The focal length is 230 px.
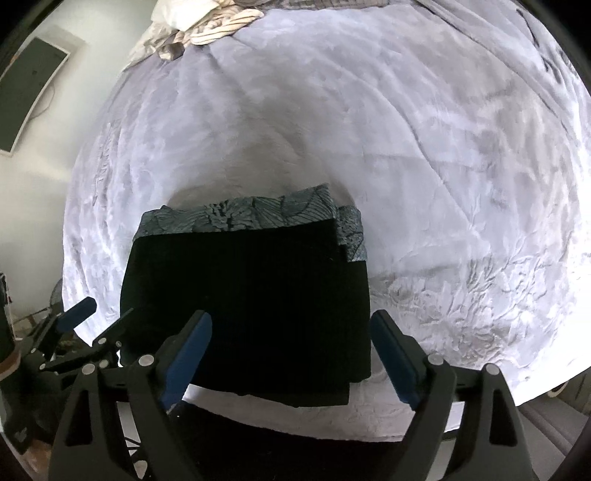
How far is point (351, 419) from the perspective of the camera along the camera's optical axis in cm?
18.9

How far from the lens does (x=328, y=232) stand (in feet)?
0.58

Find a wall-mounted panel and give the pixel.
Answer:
[33, 85]

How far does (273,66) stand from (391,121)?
219mm

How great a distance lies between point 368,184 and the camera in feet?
0.75

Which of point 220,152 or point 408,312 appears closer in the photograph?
point 408,312

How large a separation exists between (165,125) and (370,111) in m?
0.34

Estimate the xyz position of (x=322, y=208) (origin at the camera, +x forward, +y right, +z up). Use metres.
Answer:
(0.181, 0.027, 0.035)

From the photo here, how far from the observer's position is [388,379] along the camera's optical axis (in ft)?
0.61

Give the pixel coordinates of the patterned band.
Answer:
(243, 218)

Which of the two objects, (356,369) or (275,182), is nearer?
(356,369)

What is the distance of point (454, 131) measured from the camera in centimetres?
20.8

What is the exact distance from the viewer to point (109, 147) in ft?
1.22

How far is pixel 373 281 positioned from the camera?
0.699 ft

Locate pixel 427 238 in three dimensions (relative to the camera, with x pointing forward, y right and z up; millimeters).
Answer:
(204, 144, 13)

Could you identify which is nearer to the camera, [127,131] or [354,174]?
[354,174]

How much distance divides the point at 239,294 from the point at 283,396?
0.10 meters

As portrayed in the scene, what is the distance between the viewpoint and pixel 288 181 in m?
0.25

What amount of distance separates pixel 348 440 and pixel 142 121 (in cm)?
64.3
